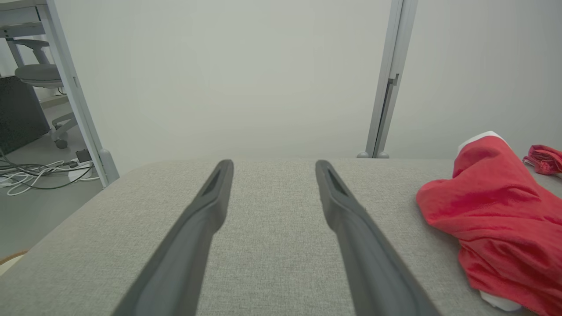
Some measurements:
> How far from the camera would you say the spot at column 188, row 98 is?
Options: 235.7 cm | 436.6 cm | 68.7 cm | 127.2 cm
68.7 cm
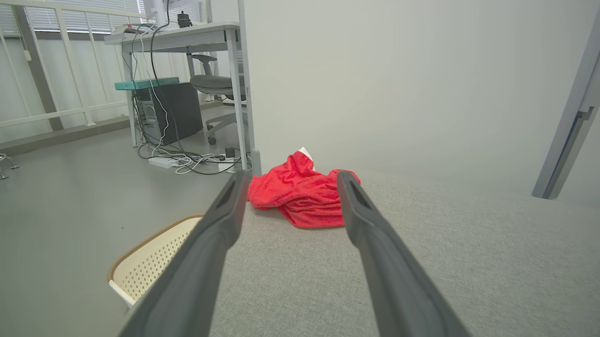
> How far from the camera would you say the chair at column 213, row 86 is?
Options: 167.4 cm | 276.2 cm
167.4 cm
